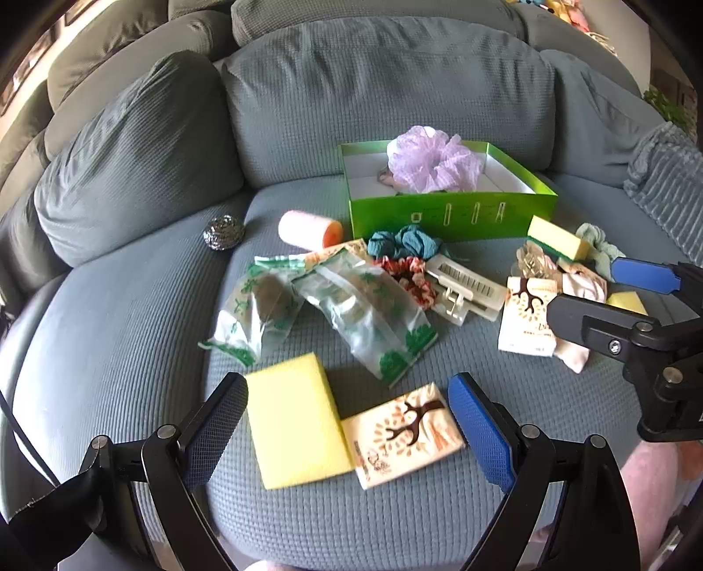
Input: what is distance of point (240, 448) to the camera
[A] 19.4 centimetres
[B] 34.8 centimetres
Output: [A] 19.4 centimetres
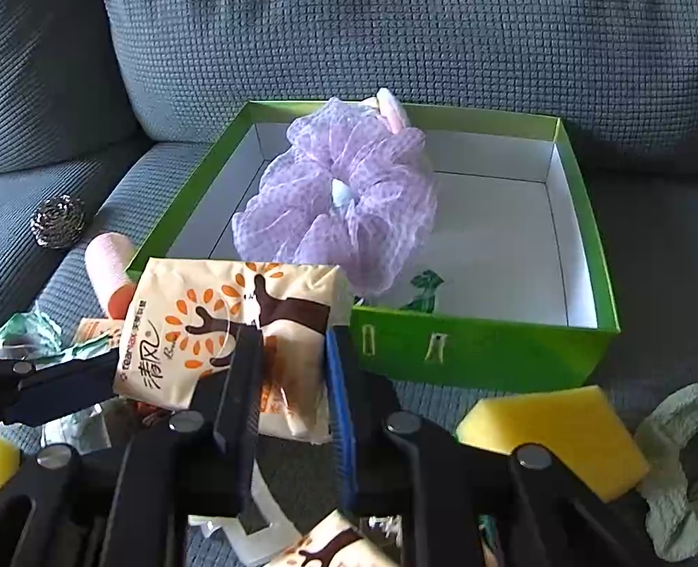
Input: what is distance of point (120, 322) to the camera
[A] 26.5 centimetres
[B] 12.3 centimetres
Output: [A] 26.5 centimetres
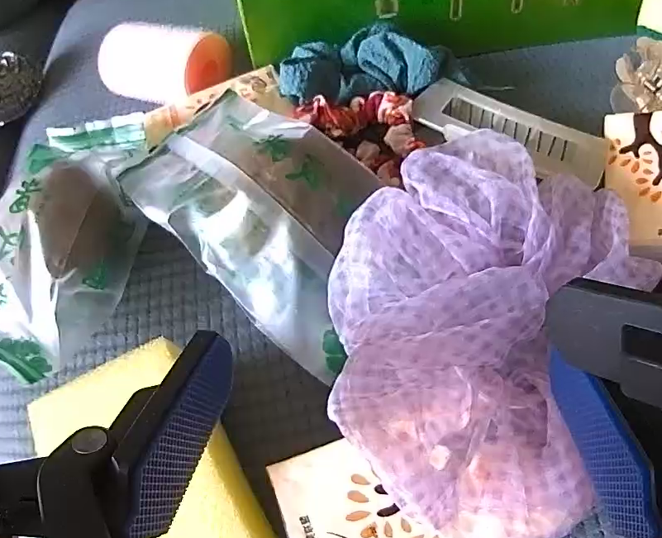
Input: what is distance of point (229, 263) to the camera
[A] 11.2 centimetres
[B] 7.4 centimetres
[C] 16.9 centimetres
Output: [C] 16.9 centimetres
